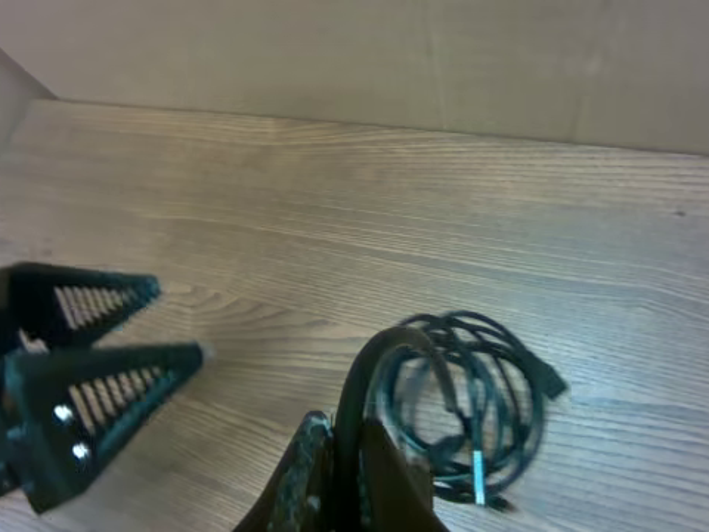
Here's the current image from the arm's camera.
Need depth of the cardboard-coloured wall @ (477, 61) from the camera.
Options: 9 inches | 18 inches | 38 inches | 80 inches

18 inches

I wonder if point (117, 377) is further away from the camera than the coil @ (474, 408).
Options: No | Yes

No

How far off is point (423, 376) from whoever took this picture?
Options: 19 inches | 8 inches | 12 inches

19 inches

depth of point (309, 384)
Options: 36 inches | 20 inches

20 inches

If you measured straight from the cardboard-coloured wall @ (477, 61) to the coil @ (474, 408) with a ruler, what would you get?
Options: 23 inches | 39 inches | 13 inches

13 inches

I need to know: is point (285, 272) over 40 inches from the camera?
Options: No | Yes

No

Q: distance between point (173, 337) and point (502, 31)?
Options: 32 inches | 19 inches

19 inches

